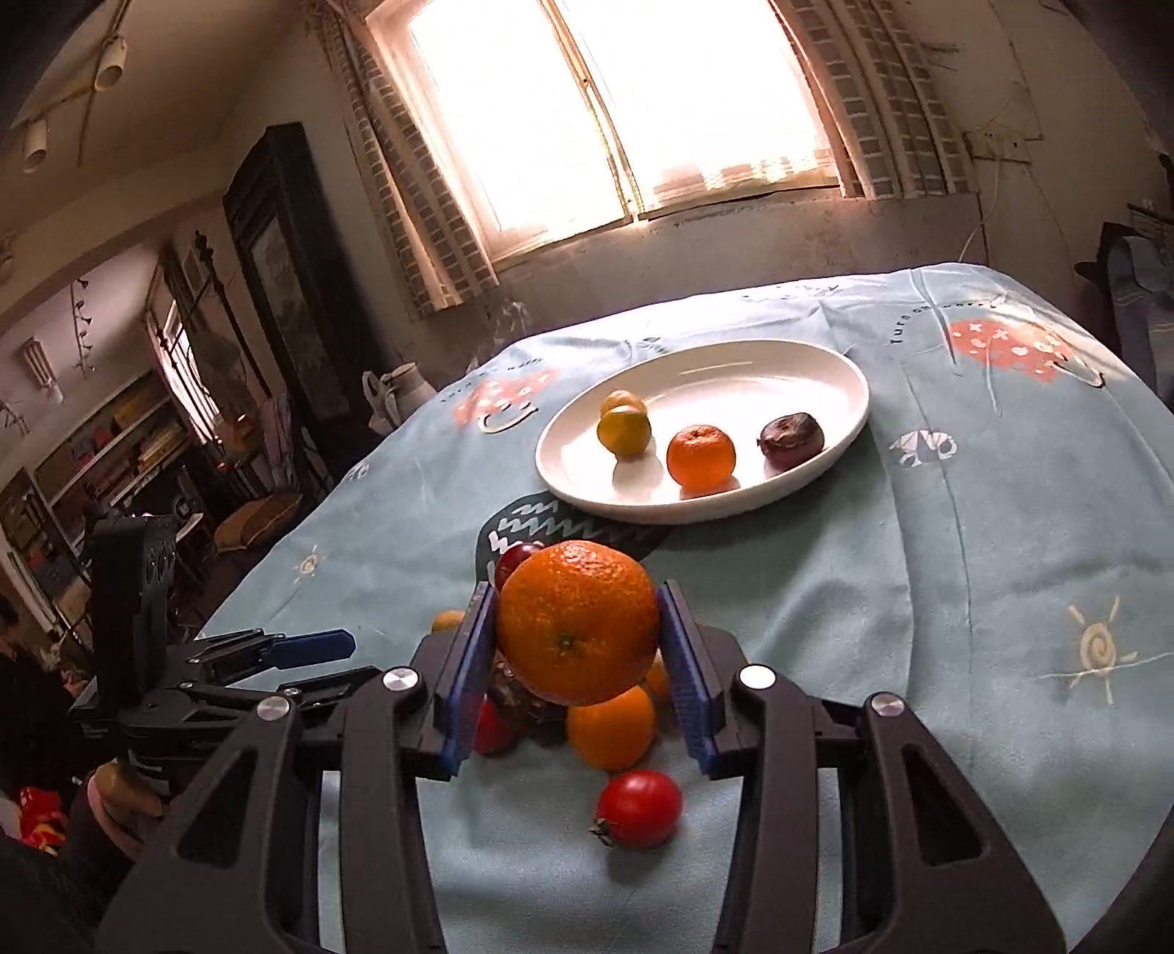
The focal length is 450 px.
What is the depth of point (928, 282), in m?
0.416
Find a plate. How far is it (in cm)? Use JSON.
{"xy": [731, 385], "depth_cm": 37.7}
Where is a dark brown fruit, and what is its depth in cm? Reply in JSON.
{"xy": [789, 442], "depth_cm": 25.2}
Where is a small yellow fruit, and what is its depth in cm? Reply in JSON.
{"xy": [625, 432], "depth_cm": 32.7}
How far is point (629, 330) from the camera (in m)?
0.614
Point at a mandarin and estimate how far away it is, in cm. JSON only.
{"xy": [577, 610], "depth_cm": 10.0}
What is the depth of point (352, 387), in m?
1.516
